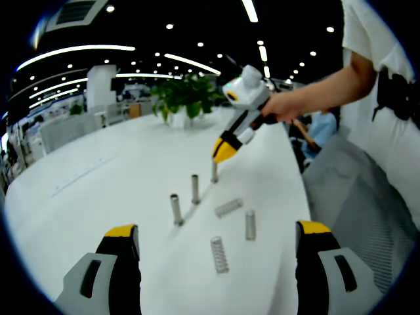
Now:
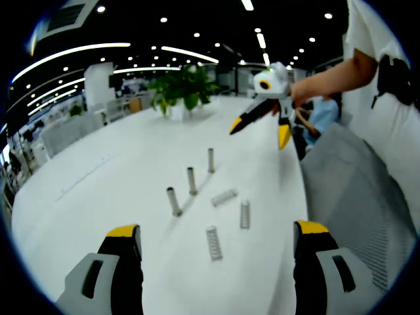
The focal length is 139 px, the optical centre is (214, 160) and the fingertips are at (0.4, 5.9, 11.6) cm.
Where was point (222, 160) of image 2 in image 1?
[225, 170]
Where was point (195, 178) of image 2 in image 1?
[199, 186]
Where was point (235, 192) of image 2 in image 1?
[240, 202]
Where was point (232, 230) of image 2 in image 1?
[237, 240]
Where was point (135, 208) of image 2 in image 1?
[134, 210]
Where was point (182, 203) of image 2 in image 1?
[184, 212]
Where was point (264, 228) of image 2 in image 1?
[270, 239]
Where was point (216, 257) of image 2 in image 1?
[221, 270]
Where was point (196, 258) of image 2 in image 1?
[200, 270]
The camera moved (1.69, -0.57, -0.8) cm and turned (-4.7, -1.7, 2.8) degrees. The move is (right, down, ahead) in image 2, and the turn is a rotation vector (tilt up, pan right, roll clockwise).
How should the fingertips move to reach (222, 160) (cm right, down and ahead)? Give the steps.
In image 1: (225, 170)
Lens distortion: small
With the camera's turn undone = (225, 170) rotated by (4.7, 1.7, -2.8) degrees = (229, 158)
Disparity in x = 229 − 222 = 7 px, too small to triangulate
Depth by eye ≈ 36.4 cm
Right of the camera = (x − centre x) × depth ÷ focal length = (222 − 214) × 36.4 ÷ 139 = 2.1 cm
Down from the camera = (y − centre y) × depth ÷ focal length = (160 − 160) × 36.4 ÷ 139 = 0.0 cm
From the fingertips = (right, down, depth) − fingertips = (2.1, 0.0, 36.4) − (0.4, 5.9, 11.6) = (1.7, -5.9, 24.8) cm
Would the fingertips close on that exact spot? no
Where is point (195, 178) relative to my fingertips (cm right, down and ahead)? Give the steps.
In image 1: (199, 186)
Lens distortion: small
With the camera's turn undone = (199, 186) rotated by (4.7, 1.7, -2.8) degrees = (204, 175)
Disparity in x = 204 − 195 = 9 px, too small to triangulate
Depth by eye ≈ 30.2 cm
Right of the camera = (x − centre x) × depth ÷ focal length = (195 − 214) × 30.2 ÷ 139 = -4.1 cm
Down from the camera = (y − centre y) × depth ÷ focal length = (178 − 160) × 30.2 ÷ 139 = 3.9 cm
From the fingertips = (right, down, depth) − fingertips = (-4.1, 3.9, 30.2) − (0.4, 5.9, 11.6) = (-4.5, -2.0, 18.6) cm
Would the fingertips close on that exact spot? no
